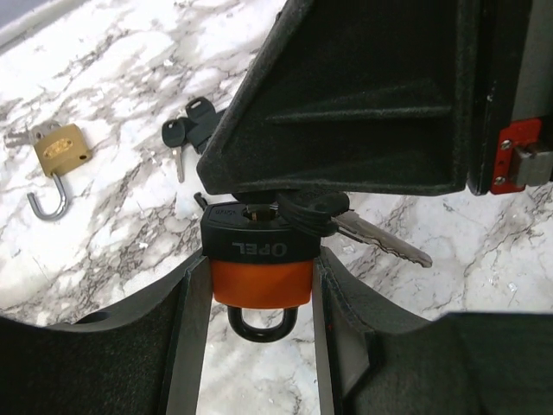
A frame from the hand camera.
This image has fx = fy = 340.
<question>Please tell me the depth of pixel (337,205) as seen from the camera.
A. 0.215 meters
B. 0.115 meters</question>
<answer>B</answer>
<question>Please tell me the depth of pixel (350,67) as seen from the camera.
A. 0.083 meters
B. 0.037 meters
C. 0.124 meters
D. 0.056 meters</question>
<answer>A</answer>
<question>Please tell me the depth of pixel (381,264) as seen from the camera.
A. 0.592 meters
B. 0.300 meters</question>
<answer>B</answer>
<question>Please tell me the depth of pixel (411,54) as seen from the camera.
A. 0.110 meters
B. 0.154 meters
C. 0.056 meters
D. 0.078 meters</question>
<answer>D</answer>
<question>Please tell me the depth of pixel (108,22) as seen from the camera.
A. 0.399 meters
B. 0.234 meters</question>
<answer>A</answer>
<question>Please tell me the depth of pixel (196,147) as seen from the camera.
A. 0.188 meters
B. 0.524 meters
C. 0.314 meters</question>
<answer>C</answer>
